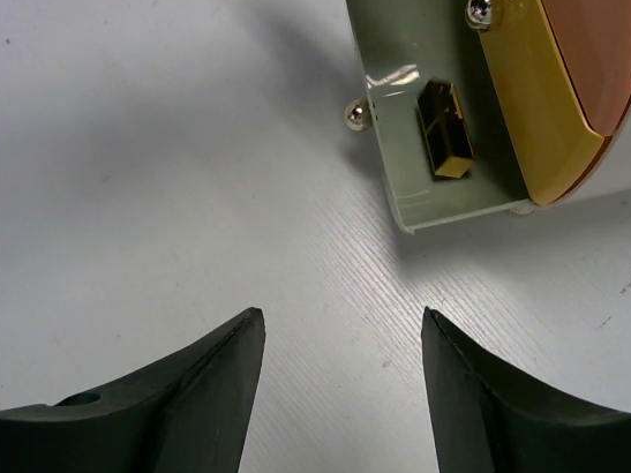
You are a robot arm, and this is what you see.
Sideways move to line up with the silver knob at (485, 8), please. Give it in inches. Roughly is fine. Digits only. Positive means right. 3
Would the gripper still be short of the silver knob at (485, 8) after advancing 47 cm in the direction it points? No
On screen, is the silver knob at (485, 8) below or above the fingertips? Above
